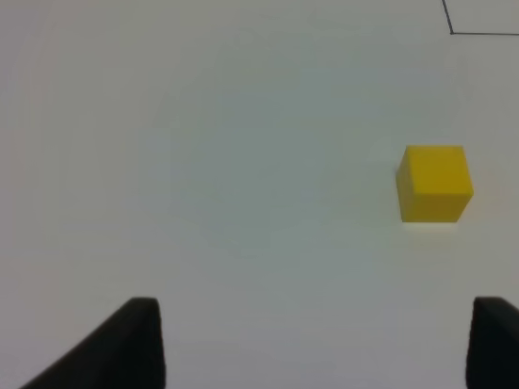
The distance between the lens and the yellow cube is thirty-seven centimetres.
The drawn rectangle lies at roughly fifty-one centimetres from the camera.
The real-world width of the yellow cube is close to five centimetres.
